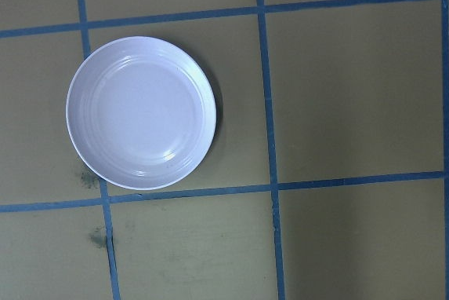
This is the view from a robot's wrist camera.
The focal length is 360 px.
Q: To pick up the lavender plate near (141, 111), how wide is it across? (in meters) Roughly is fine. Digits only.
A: 0.20
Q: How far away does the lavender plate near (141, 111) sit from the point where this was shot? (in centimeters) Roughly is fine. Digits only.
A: 50
